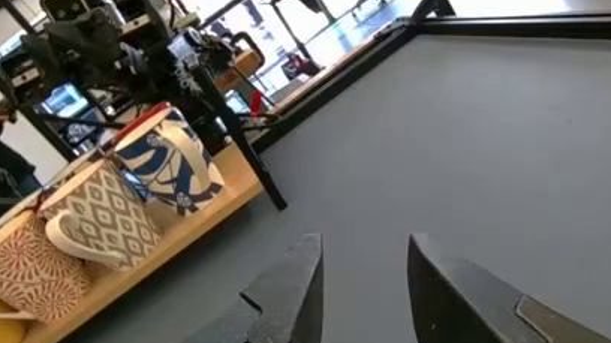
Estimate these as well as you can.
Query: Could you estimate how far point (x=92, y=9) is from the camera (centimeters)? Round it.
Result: 54 cm.
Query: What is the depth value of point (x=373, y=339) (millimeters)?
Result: 291 mm.
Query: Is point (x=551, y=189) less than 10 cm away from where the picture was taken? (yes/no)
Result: No.
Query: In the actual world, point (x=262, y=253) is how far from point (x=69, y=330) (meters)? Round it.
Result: 0.24 m.
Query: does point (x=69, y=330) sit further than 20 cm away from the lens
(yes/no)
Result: Yes.
